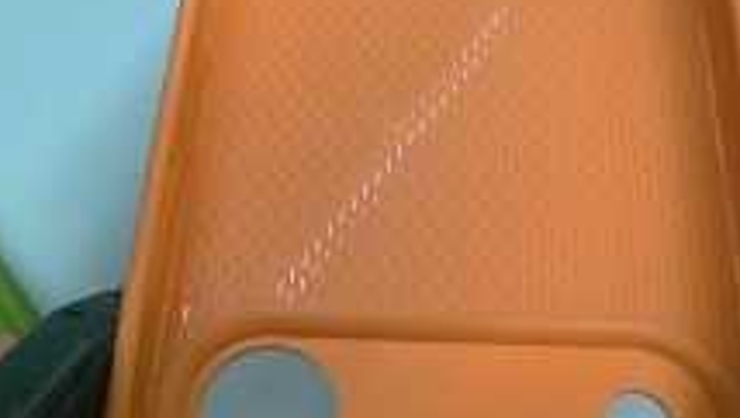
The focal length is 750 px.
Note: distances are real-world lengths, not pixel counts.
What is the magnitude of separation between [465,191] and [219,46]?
38 millimetres

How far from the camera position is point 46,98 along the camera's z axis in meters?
0.20

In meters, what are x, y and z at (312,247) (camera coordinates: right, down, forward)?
(-0.007, 0.005, 0.088)

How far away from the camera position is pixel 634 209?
0.09 m

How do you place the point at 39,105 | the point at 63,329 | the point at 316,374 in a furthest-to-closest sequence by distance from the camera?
1. the point at 39,105
2. the point at 316,374
3. the point at 63,329

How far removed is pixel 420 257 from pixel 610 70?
0.121ft

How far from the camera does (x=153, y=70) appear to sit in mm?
209

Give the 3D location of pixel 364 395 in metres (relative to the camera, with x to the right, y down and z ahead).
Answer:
(-0.001, 0.020, 0.080)

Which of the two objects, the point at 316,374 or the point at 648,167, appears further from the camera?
the point at 316,374

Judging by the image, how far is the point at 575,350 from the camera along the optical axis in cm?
8.2

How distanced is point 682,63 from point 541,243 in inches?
1.31

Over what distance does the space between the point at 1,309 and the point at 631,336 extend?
0.461ft

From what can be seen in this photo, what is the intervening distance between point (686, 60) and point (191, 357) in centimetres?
7.3

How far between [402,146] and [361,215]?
1.1 cm

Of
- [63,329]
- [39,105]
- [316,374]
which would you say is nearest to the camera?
[63,329]

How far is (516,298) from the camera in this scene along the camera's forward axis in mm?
85

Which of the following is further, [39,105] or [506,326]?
[39,105]

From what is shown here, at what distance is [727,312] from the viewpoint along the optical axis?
0.08m

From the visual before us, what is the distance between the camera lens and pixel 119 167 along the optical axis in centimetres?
19.6

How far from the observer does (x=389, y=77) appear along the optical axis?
0.10 m

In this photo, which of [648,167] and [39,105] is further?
[39,105]

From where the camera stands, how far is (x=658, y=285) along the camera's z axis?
8.6 cm

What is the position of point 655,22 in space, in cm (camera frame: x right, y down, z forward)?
(3.8, -2.5, 10.3)
